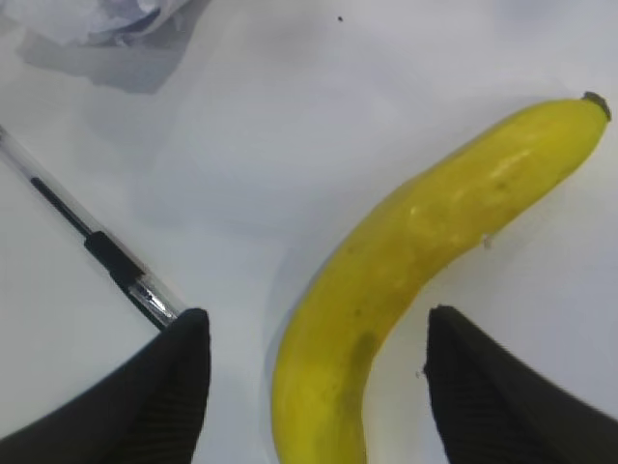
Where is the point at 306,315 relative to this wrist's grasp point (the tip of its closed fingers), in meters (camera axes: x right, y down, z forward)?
(-0.003, 0.004, 0.051)

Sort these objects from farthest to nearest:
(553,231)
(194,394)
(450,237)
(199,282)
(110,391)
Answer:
(199,282) → (553,231) → (450,237) → (194,394) → (110,391)

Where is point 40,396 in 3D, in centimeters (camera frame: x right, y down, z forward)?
(-12.6, 8.5, 22.4)

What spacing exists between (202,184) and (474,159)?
4.68 inches

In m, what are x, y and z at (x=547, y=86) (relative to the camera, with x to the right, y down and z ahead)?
(0.099, -0.054, 0.199)

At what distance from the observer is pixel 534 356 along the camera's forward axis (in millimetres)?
192

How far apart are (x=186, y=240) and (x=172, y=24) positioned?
0.336 feet

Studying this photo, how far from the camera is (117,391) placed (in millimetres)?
81

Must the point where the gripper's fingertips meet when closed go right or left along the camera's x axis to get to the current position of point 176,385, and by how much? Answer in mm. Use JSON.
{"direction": "left", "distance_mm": 29}

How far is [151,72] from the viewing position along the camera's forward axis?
0.227 m

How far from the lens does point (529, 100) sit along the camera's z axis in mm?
200

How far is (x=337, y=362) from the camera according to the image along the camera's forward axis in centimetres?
16.7

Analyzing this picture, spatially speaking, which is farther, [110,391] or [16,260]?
[16,260]

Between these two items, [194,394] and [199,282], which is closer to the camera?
[194,394]

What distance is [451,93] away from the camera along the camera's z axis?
20.5 cm

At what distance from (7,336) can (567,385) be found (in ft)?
0.820

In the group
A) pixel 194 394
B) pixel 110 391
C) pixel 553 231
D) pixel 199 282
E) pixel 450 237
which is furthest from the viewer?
pixel 199 282

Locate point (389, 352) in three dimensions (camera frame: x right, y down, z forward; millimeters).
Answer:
(34, 57, 200)

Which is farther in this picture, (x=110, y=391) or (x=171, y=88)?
(x=171, y=88)

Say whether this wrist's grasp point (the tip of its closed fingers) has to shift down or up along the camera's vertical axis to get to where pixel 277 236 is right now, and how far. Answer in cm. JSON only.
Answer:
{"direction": "up", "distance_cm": 2.3}

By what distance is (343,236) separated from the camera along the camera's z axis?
0.207m

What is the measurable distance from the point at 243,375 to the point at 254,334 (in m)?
0.018

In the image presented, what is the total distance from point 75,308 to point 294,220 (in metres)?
0.112

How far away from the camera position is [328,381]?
167 millimetres

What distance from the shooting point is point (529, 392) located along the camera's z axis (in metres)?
0.079

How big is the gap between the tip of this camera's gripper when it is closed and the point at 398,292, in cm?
5.6

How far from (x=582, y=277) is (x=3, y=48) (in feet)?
0.947
